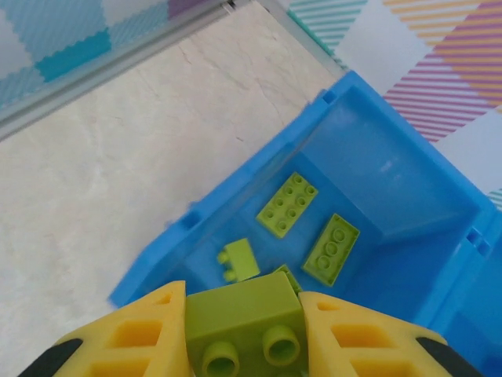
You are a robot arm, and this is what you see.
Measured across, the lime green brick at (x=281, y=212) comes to 32 millimeters.
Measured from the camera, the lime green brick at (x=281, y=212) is 295 millimeters away.
